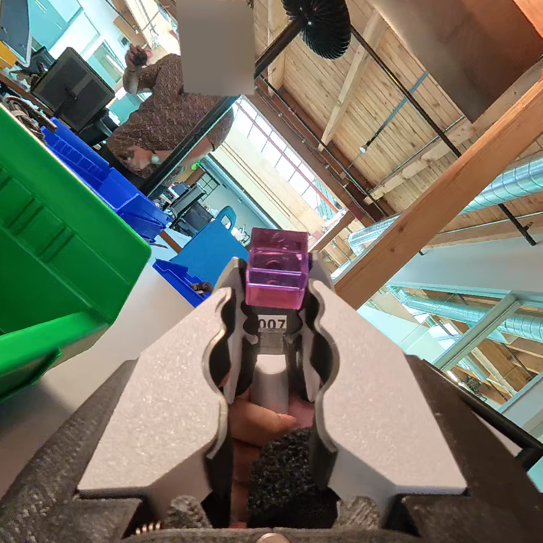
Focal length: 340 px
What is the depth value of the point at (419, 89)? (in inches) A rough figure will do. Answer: Approximately 154 in
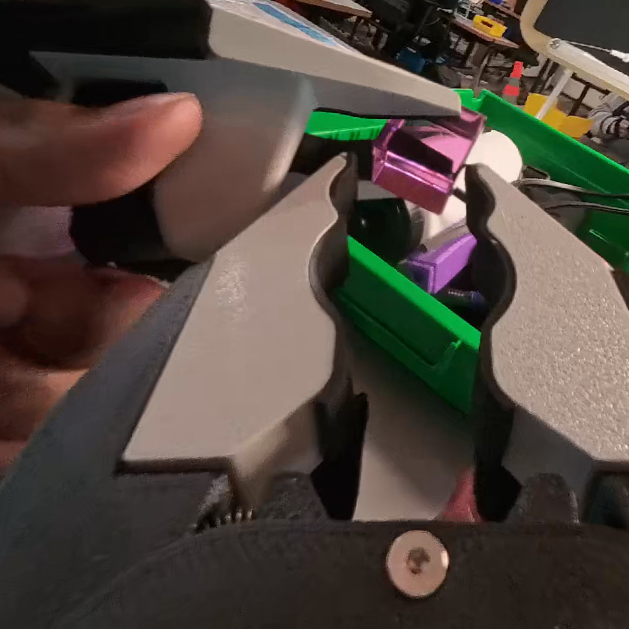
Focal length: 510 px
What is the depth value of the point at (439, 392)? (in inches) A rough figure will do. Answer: Approximately 11 in
